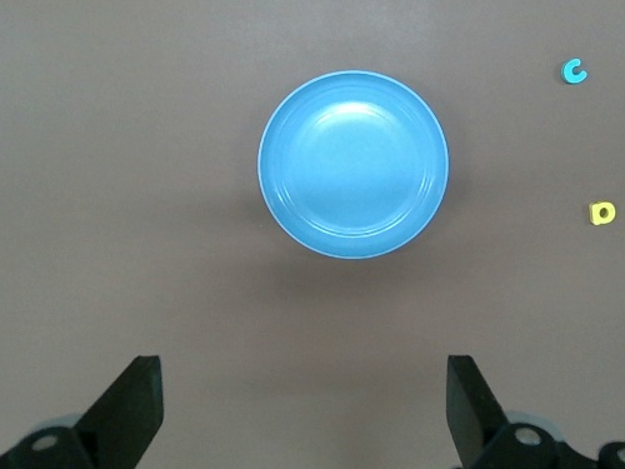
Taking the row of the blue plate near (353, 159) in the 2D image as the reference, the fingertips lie below it.
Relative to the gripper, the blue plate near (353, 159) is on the right.
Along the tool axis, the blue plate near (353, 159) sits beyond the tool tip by 36.4cm.
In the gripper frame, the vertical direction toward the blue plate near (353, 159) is up.
